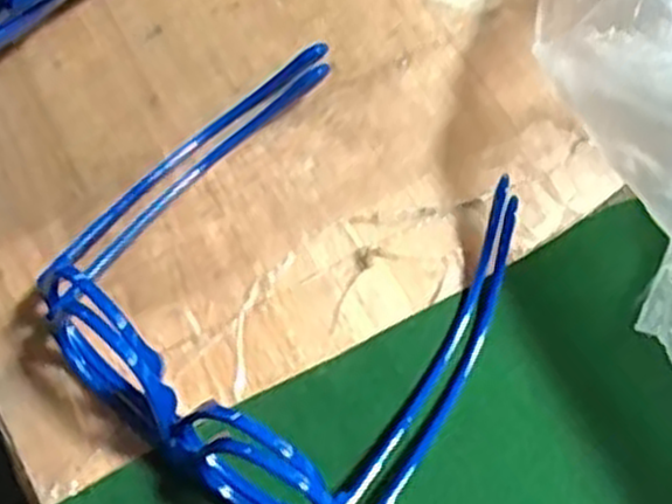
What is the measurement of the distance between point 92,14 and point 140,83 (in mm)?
36

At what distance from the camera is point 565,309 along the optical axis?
32.6 centimetres

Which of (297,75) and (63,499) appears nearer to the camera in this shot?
(63,499)

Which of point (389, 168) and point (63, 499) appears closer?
point (63, 499)

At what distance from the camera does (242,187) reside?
34.0 cm

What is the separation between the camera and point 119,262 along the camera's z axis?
12.76 inches

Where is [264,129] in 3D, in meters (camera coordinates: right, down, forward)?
(-0.026, -0.045, 0.346)

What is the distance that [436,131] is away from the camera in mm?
350

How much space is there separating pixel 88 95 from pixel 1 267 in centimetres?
7.2

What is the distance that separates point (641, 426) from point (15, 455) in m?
0.209

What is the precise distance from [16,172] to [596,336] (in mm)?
215

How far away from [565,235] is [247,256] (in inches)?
4.48

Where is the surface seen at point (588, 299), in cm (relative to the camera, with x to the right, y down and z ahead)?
(8.7, 1.7, 32.7)

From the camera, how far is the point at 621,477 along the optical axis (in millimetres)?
310

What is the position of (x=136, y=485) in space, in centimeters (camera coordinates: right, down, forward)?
(-6.5, 7.6, 30.0)

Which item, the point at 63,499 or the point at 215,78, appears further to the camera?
the point at 215,78

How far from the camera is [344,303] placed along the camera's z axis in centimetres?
32.5

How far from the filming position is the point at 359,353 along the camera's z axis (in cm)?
32.0

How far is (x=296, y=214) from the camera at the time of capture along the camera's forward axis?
1.107 ft

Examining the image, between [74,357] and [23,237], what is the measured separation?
0.054 meters

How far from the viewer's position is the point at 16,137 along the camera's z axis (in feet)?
1.127
